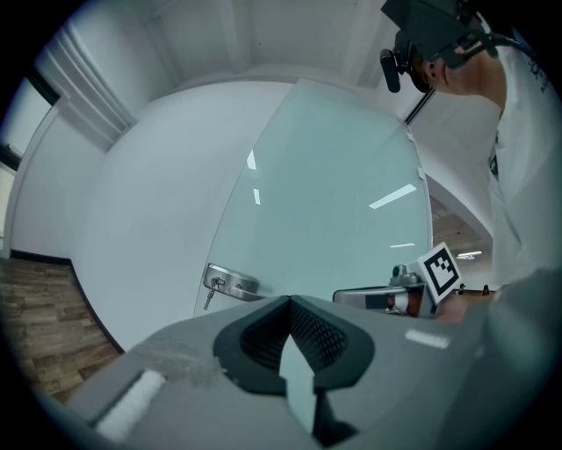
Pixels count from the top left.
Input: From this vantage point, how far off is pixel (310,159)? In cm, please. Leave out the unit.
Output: 49.6
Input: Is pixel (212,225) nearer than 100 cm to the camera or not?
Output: Yes.
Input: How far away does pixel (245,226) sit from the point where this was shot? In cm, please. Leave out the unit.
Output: 42.4
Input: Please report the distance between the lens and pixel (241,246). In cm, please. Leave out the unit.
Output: 40.9
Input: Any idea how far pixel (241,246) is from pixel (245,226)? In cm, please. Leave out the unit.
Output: 6.7
